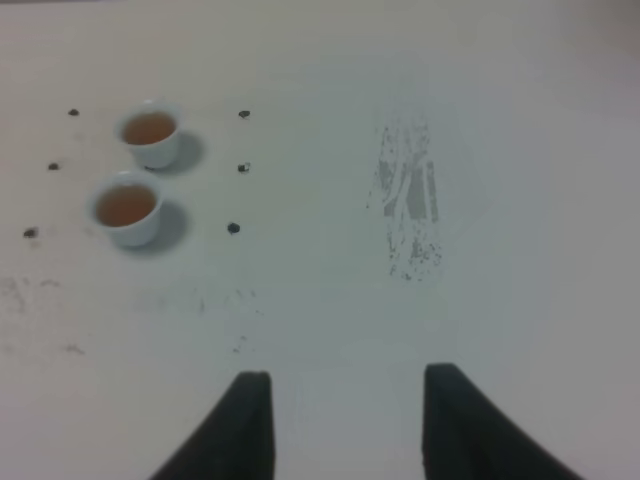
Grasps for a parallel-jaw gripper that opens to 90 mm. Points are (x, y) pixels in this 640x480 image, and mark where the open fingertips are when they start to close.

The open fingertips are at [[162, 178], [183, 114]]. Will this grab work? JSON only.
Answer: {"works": true}

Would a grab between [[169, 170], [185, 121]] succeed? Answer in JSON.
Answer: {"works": true}

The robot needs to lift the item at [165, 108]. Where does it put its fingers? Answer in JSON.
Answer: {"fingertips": [[108, 157], [200, 132]]}

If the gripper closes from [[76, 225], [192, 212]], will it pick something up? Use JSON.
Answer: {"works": true}

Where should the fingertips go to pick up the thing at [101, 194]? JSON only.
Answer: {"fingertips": [[82, 242], [183, 204]]}

